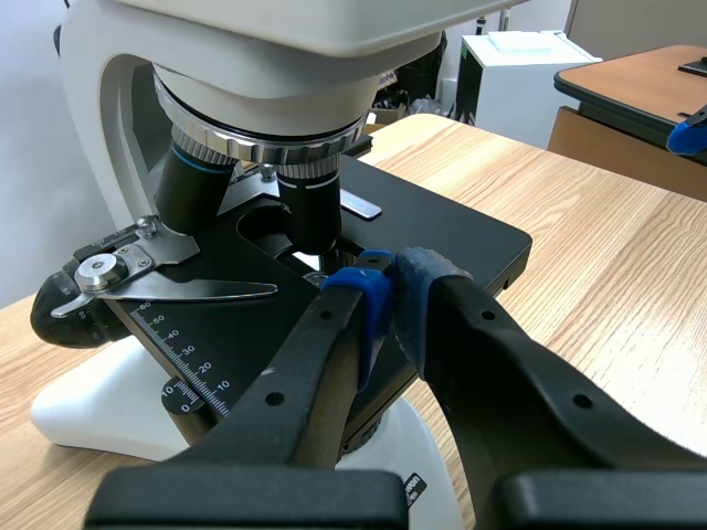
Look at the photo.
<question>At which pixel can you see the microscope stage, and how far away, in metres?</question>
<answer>(x=470, y=237), 0.181 m</answer>
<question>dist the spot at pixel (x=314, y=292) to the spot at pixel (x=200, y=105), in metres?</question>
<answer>0.071 m.</answer>
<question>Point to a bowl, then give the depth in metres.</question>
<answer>Not visible.</answer>
